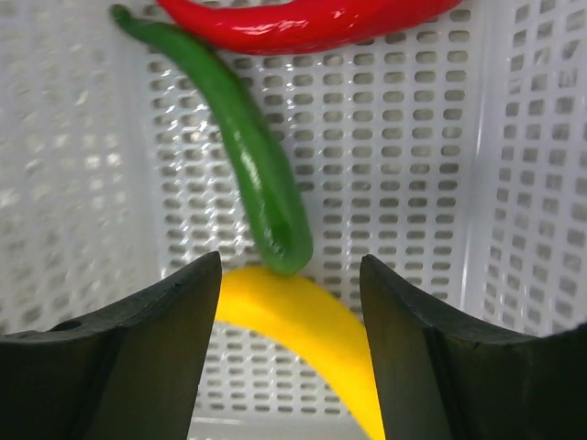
depth from camera for the banana located at x=307, y=321
A. 0.085 meters B. 0.187 meters C. 0.126 meters
-> B
Does the point at x=81, y=228 sit beyond the 0.4 meters mark from the camera?
A. No B. Yes
-> A
how far away is the point at x=460, y=243 from the camera in this shot
A. 0.206 meters B. 0.316 meters C. 0.484 meters D. 0.742 meters
-> A
What is the distance between the camera and the point at x=276, y=115?
A. 0.197 meters B. 0.056 meters C. 0.104 meters
-> A
How far away from the viewer does the point at x=16, y=232 sit?
A. 0.144 meters B. 0.311 meters
-> A
Estimate the distance between the camera and the point at x=164, y=55.
A. 0.183 meters B. 0.267 meters
-> A
Guess how far the point at x=110, y=137 is from the lens.
A. 0.116 meters B. 0.183 meters
-> B
